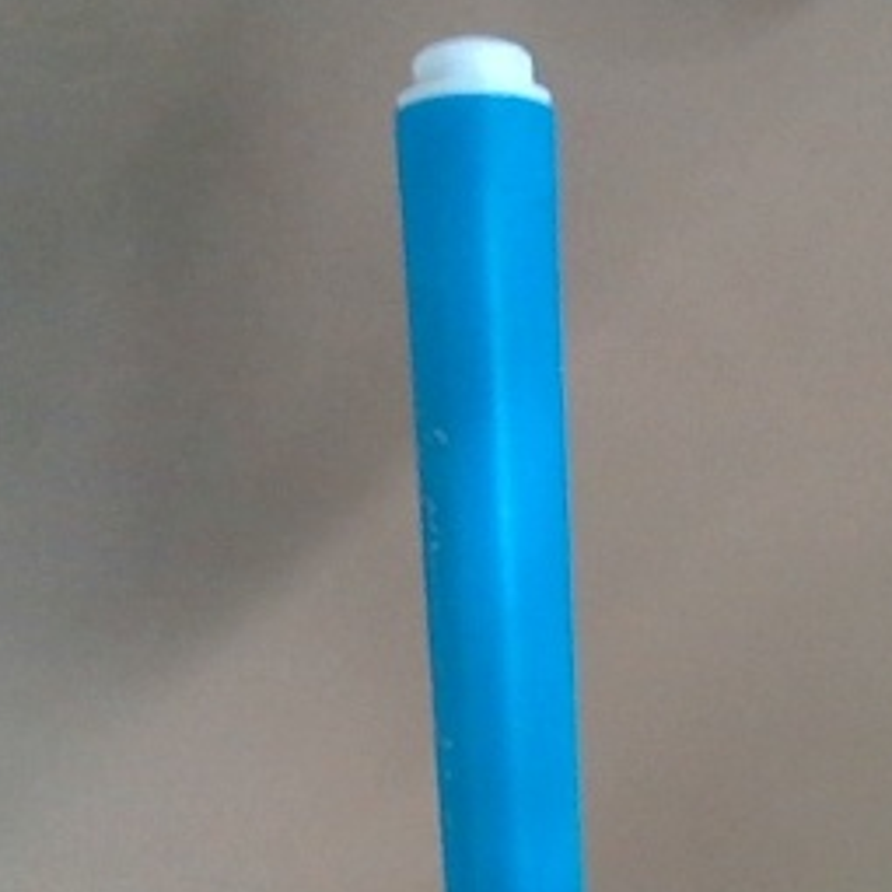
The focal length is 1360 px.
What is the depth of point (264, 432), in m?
0.34
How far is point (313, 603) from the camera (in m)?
0.38
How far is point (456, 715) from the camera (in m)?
0.13
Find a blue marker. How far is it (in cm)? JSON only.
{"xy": [473, 113], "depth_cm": 12.0}
